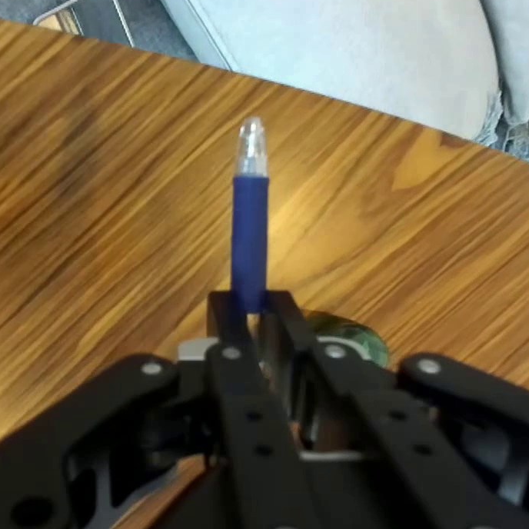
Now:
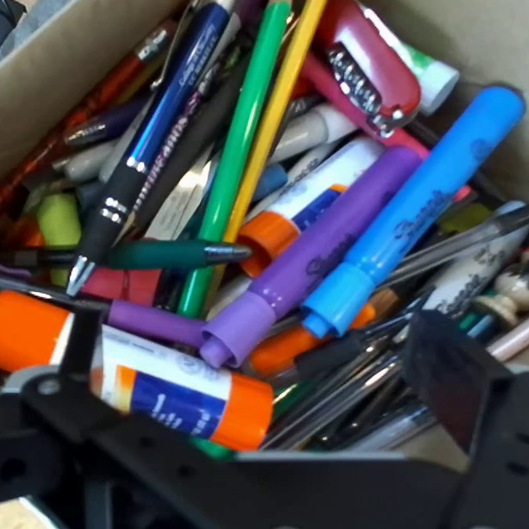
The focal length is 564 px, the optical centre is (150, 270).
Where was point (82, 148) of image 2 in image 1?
out of view
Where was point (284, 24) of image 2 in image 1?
out of view
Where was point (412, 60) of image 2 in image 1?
out of view
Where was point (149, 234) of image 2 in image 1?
out of view
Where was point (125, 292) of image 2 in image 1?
out of view
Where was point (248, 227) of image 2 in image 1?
out of view
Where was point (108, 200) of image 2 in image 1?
out of view
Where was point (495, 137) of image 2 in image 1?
out of view
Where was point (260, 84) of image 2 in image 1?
out of view
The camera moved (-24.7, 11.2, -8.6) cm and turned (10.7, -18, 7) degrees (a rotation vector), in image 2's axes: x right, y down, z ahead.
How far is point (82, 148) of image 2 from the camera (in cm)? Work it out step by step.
In image 1: out of view, so can't triangulate
Estimated depth ~ 22.7 cm
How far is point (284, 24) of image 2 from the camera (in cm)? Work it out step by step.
In image 1: out of view, so can't triangulate
Estimated depth ~ 20.8 cm
